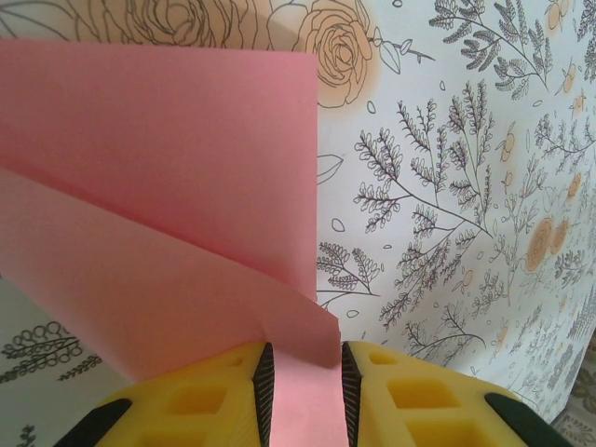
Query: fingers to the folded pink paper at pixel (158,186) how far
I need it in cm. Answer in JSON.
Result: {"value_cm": 5.6}
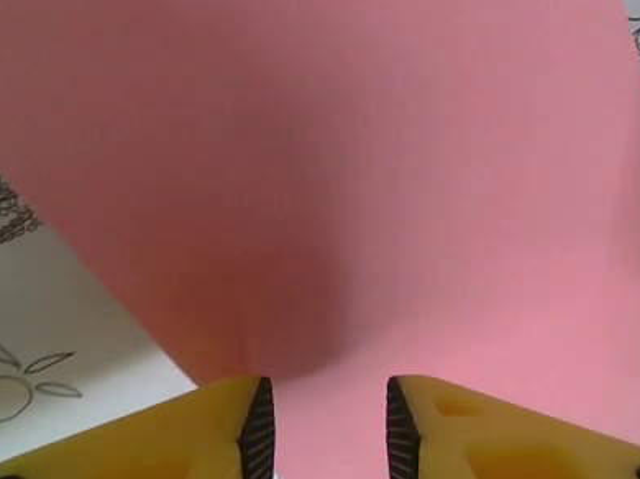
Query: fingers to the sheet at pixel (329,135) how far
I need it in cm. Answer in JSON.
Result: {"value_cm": 3.9}
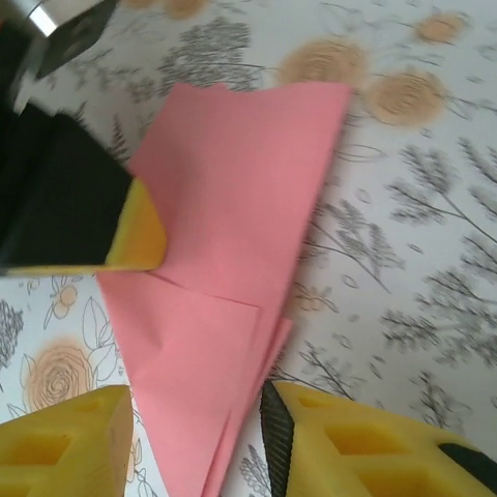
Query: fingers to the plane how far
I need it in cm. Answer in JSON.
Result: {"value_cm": 8.8}
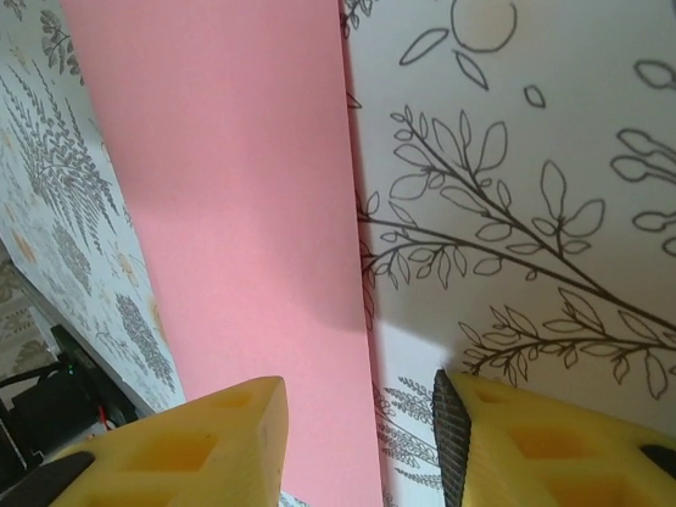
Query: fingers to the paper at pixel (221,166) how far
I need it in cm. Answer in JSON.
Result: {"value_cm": 6.5}
